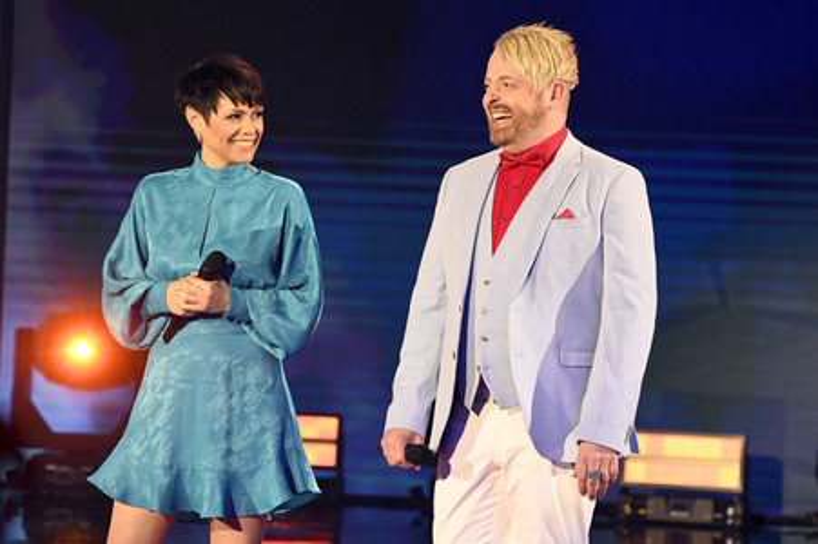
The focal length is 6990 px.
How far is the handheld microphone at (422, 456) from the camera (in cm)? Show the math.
Edge pixels: (404, 455), (436, 455)
Real size across the line of sight ≈ 6.9 cm
Size in the image = 436 − 404 = 32 px
Distance from the camera = focal length × real size / size in the image = 6990 × 6.9 / 32 = 1507.2 cm
